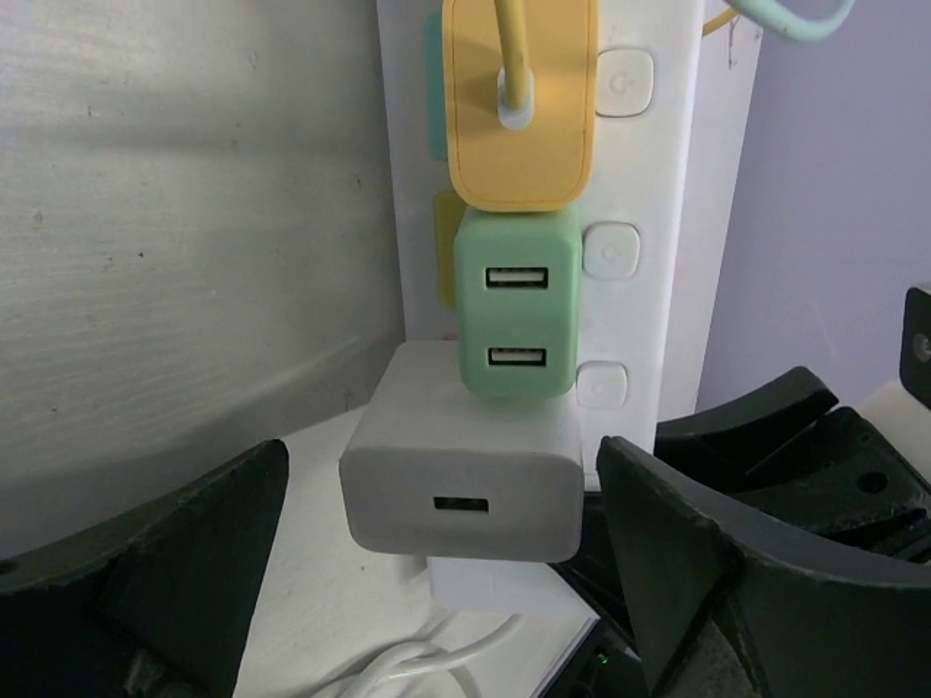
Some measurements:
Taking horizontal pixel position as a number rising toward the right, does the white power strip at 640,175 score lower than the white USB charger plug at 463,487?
No
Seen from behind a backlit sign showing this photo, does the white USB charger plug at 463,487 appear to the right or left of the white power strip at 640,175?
Right
